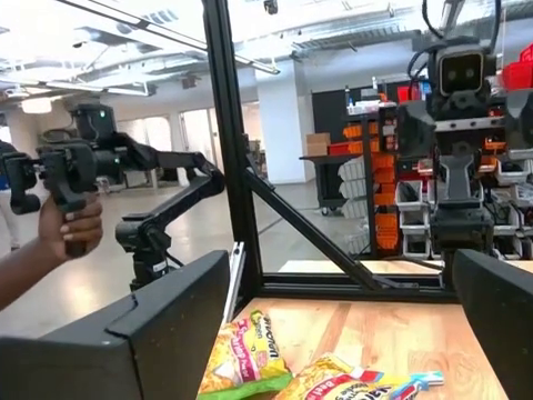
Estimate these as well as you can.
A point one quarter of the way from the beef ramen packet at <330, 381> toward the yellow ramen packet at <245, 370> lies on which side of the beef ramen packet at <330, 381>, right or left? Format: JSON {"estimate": "left"}
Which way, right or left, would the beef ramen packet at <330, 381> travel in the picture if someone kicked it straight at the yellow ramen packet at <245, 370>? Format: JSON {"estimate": "left"}
